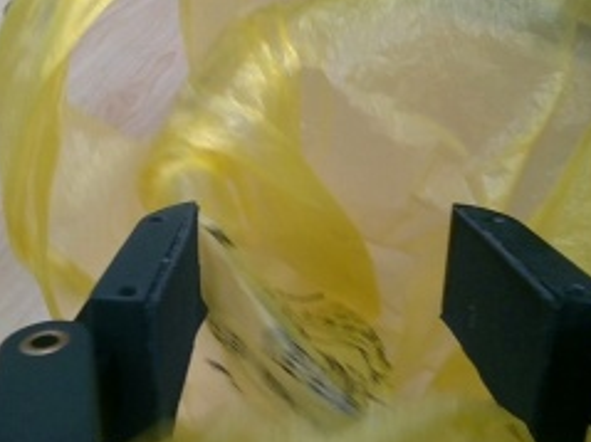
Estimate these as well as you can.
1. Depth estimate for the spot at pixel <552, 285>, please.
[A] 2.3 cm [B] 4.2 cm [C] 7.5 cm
[C]
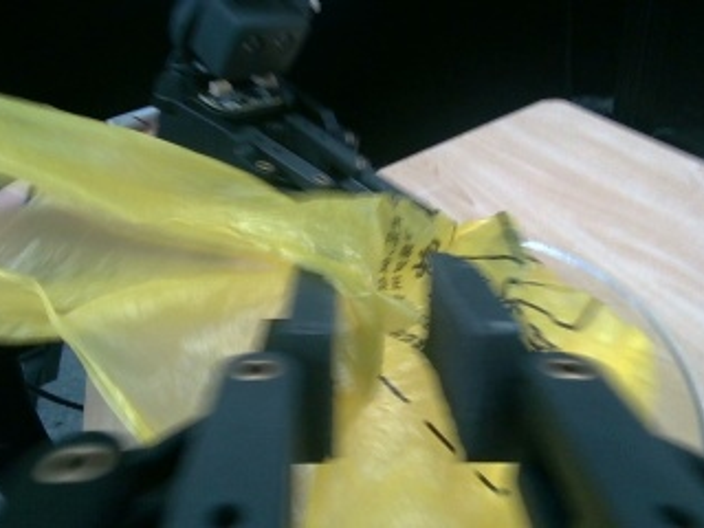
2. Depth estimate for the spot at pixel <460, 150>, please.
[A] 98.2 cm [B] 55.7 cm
[B]
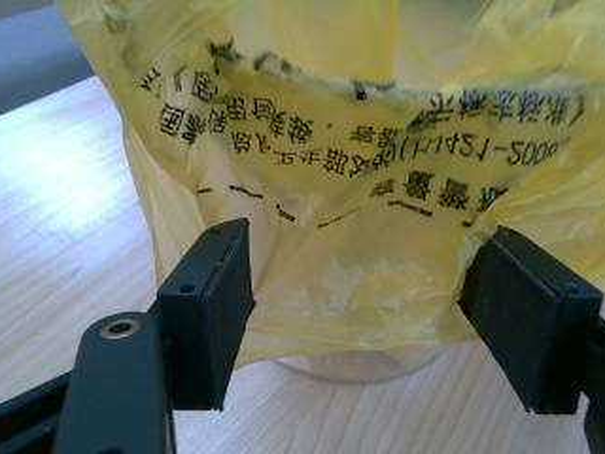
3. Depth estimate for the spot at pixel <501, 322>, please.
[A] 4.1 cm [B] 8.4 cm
[B]
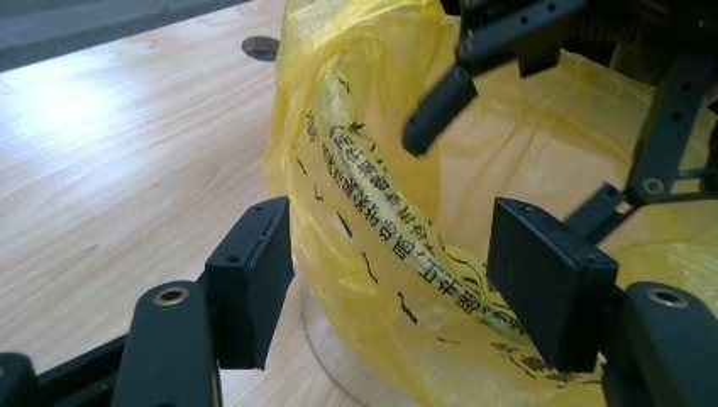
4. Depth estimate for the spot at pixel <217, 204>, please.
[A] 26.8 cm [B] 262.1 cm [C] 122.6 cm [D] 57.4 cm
[A]
